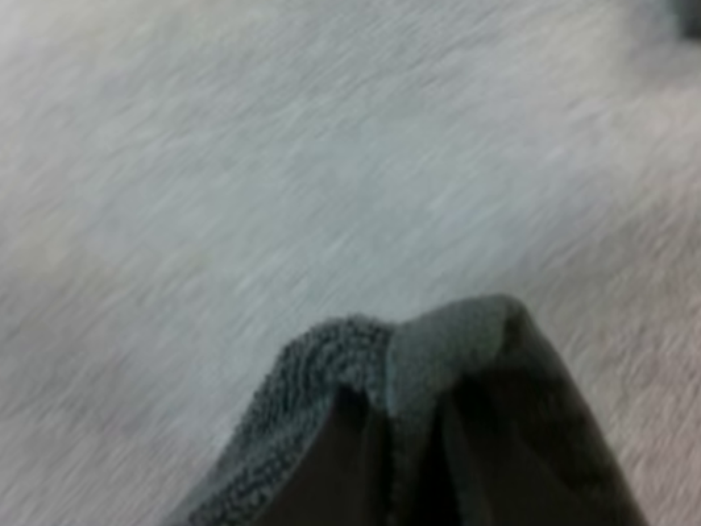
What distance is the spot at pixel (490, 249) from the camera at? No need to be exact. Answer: 23 centimetres
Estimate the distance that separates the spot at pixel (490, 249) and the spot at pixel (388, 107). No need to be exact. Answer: 6 centimetres
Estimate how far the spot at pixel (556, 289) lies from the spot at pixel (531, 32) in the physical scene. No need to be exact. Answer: 8 centimetres
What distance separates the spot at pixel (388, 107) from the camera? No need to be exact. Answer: 26 centimetres
